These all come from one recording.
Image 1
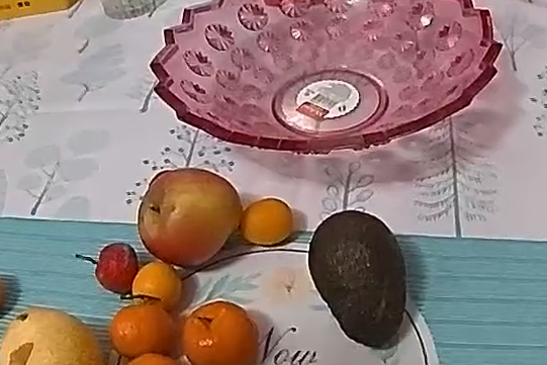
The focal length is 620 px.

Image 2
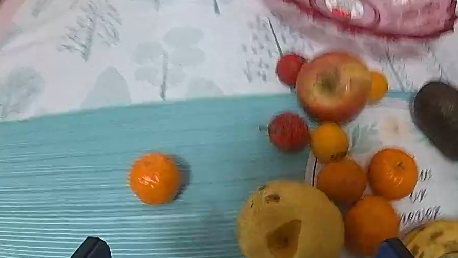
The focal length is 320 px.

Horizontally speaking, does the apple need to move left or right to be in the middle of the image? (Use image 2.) left
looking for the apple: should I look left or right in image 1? left
